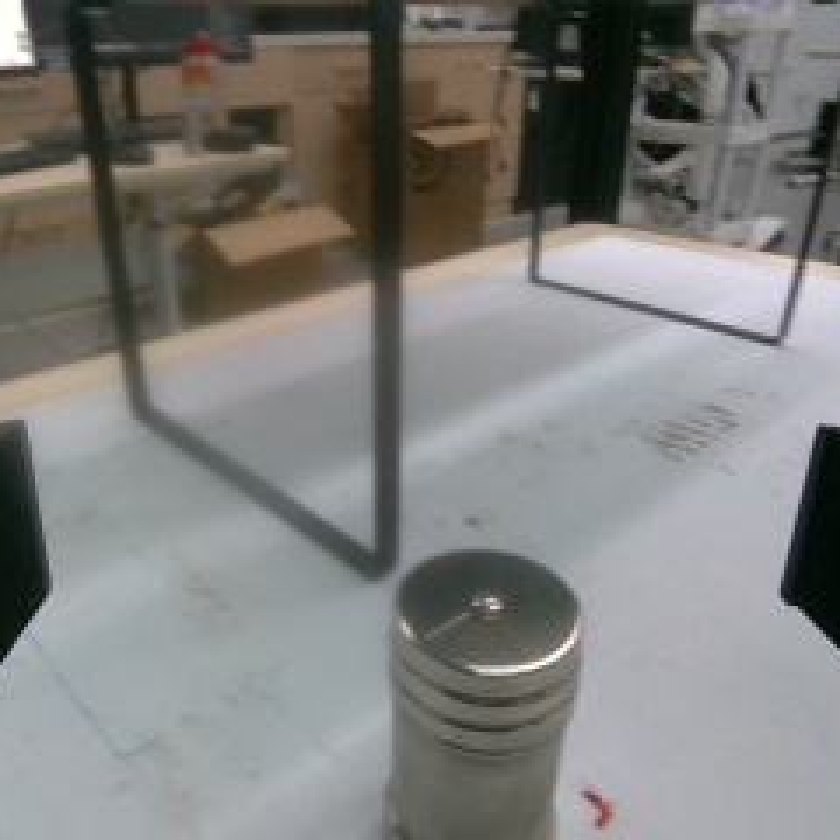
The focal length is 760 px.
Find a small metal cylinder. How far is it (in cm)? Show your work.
Pixel: (484, 691)
Edge pixels: (392, 693), (574, 697)
Apparent span = sqrt((574 - 392)^2 + (697 - 693)^2) = 182 px
True span ≈ 3.7 cm
Distance = focal length * true span / apparent span = 760 * 3.7 / 182 = 15.5 cm
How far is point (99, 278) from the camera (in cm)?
182.3
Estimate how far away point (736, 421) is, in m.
0.40
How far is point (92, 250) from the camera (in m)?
1.79
